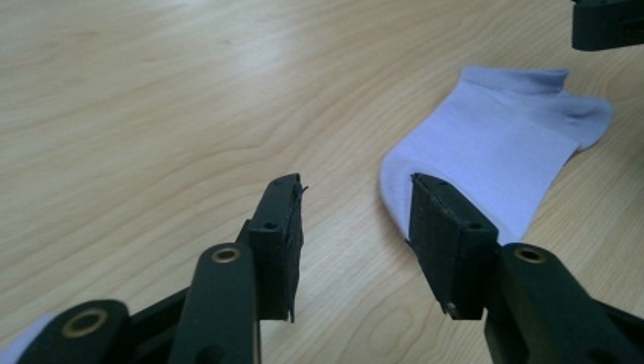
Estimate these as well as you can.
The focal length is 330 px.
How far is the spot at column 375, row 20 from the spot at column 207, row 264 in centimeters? 26.4 cm.
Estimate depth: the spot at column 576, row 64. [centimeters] 26.2 cm.
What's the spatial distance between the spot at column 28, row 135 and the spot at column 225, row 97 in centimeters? 11.1 cm.
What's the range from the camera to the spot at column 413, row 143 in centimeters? 19.9 cm.
